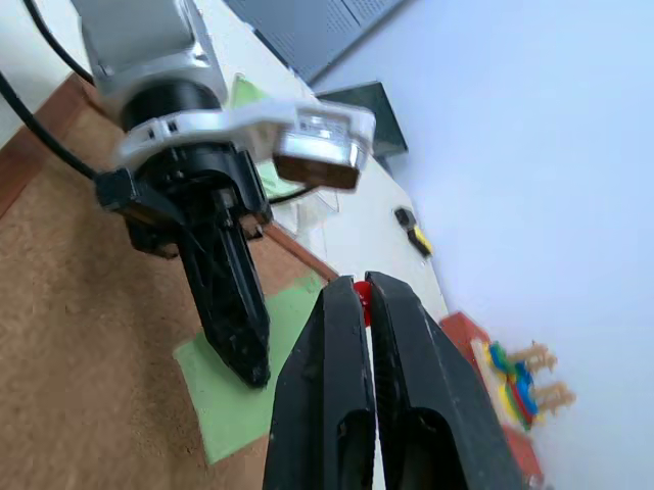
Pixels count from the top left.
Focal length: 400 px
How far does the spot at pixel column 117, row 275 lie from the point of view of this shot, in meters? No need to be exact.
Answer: 0.21 m
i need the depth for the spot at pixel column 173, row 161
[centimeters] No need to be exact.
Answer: 17 cm
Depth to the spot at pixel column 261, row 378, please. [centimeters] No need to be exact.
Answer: 20 cm
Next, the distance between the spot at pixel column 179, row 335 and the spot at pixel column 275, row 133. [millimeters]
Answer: 120 mm
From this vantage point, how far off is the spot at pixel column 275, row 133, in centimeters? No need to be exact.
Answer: 18 cm
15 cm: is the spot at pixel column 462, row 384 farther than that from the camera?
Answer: no
